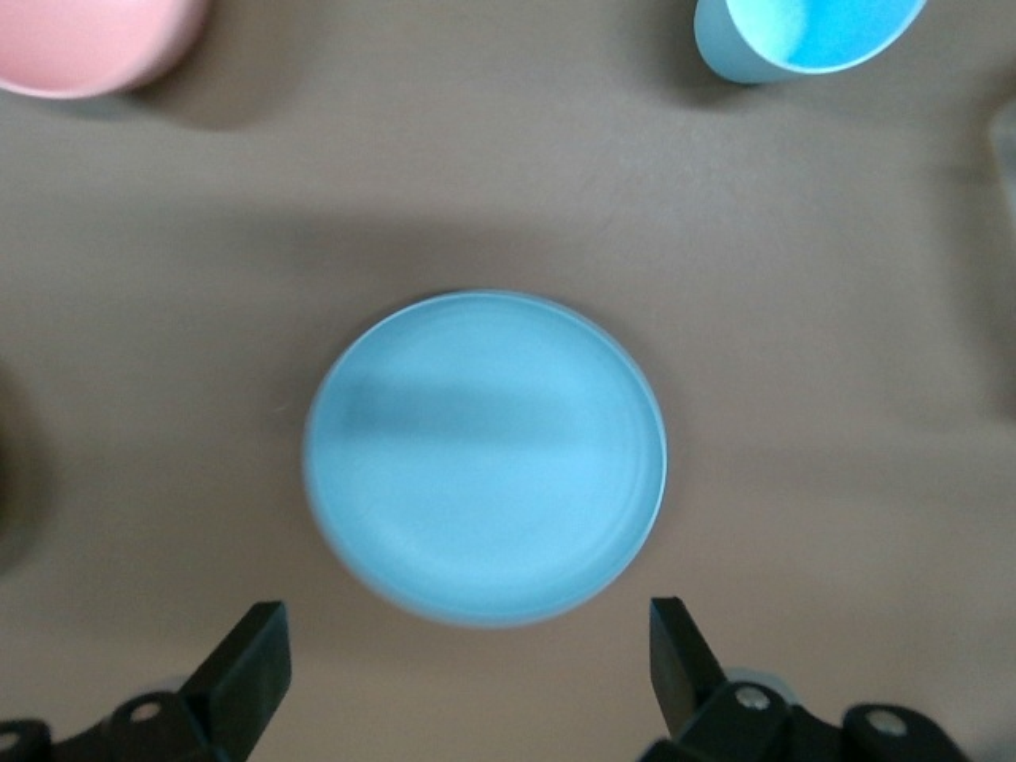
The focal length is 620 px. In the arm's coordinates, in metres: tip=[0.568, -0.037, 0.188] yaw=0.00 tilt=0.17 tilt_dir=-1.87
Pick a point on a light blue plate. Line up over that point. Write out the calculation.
Light blue plate: at (484, 448)
Spot straight below the gripper: (506, 395)
Gap right in the image ≈ -0.013 m
Gap up in the image ≈ -0.031 m
Image right, in the arm's axes = (cos(yaw), sin(yaw)) = (cos(0.00), sin(0.00)) = (1.000, 0.000)
Image up, in the arm's axes = (-sin(yaw), cos(yaw)) = (0.000, 1.000)
Move = gap right * image right + gap up * image up = -0.013 * (1.000, 0.000) + (-0.031) * (0.000, 1.000) = (-0.013, -0.031) m
Goal = tip + move = (0.568, -0.037) + (-0.013, -0.031) = (0.555, -0.068) m
Distance to move = sqrt((-0.013)^2 + (-0.031)^2) = 0.034 m
Lined up before moving (within 0.02 m)? 0.034 >= 0.02, so no
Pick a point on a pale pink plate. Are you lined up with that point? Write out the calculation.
Pale pink plate: at (65, 48)
Spot straight below the gripper: (506, 395)
Gap right in the image ≈ -0.209 m
Gap up in the image ≈ 0.181 m
Image right, in the arm's axes = (cos(yaw), sin(yaw)) = (cos(0.00), sin(0.00)) = (1.000, 0.000)
Image up, in the arm's axes = (-sin(yaw), cos(yaw)) = (0.000, 1.000)
Move = gap right * image right + gap up * image up = -0.209 * (1.000, 0.000) + 0.181 * (0.000, 1.000) = (-0.209, 0.181) m
Goal = tip + move = (0.568, -0.037) + (-0.209, 0.181) = (0.359, 0.144) m
Distance to move = sqrt((-0.209)^2 + 0.181^2) = 0.276 m
Lined up (within 0.02 m)? 0.276 >= 0.02, so no
